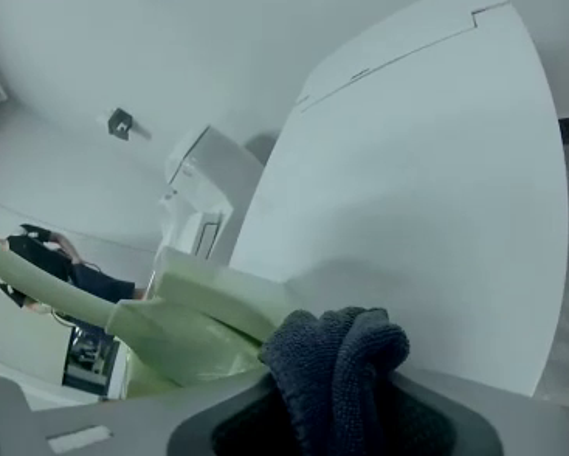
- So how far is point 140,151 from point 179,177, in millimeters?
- They're about 1104 millimeters apart.
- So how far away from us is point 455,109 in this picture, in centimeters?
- 14.3 centimeters.
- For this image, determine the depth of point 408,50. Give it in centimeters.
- Close to 23.1 centimeters.
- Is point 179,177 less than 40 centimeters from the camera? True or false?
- false
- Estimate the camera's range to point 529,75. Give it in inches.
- Close to 3.8 inches.
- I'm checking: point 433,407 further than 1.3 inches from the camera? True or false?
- true
